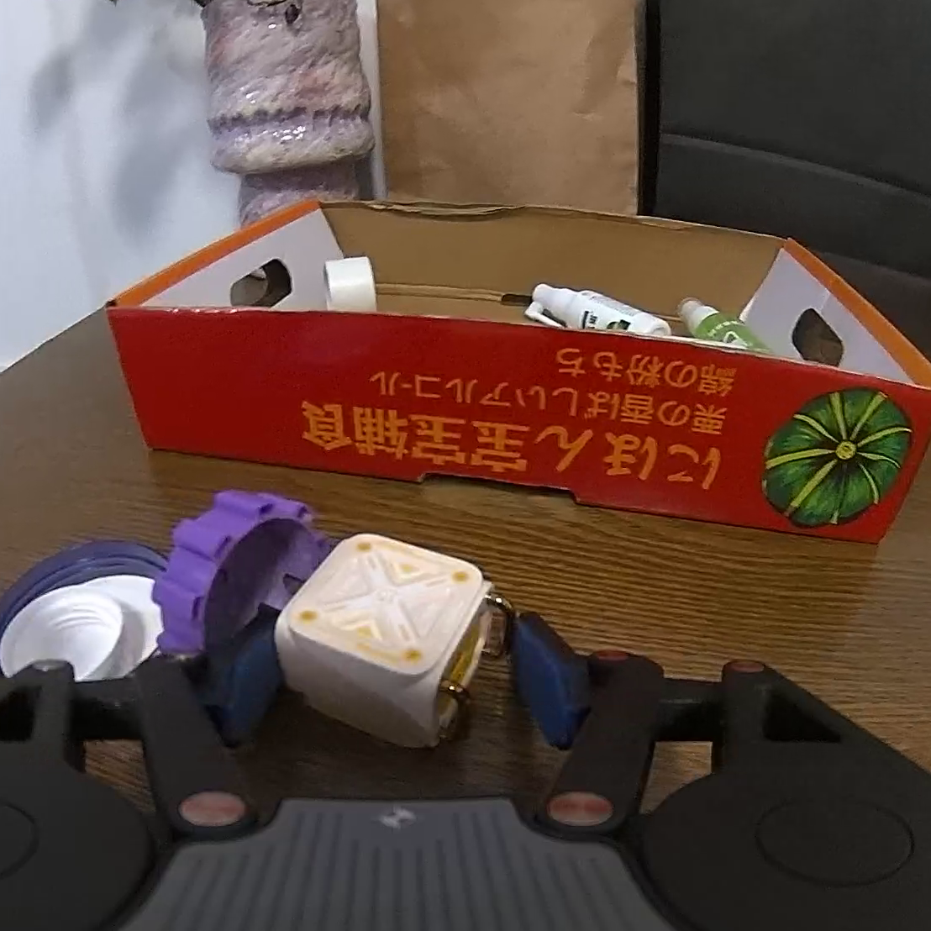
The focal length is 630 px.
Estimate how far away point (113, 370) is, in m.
0.361
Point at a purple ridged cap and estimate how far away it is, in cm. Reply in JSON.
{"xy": [230, 578], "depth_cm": 13.7}
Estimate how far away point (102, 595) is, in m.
0.172
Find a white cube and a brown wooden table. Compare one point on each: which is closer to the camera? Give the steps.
White cube: at (390, 637), depth: about 12.8 cm
Brown wooden table: at (776, 628), depth: about 17.1 cm
Depths: 12.8 < 17.1
Answer: white cube
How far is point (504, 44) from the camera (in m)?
0.382
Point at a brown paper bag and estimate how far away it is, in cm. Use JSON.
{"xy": [507, 82], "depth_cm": 39.5}
